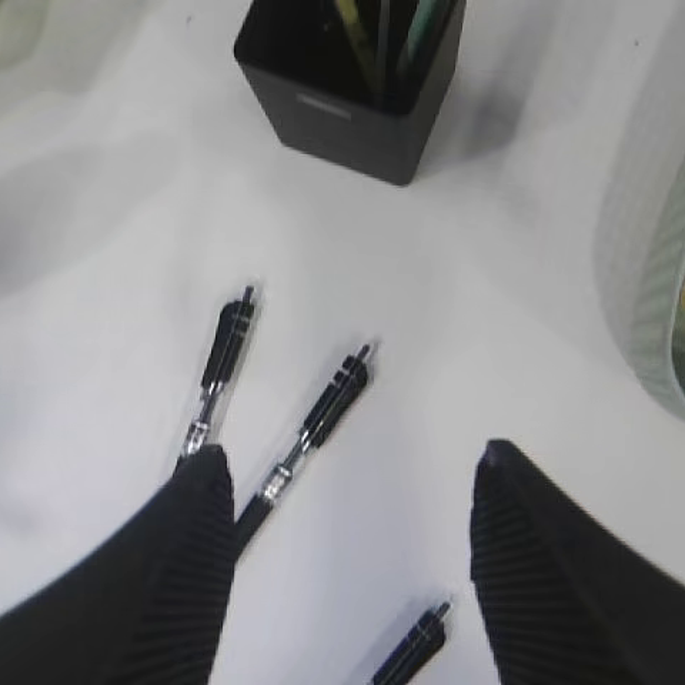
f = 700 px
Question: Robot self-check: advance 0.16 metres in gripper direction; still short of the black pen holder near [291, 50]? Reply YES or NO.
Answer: YES

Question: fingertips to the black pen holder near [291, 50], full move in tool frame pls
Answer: 2.0 centimetres to the left; 5.0 centimetres up; 24.5 centimetres forward

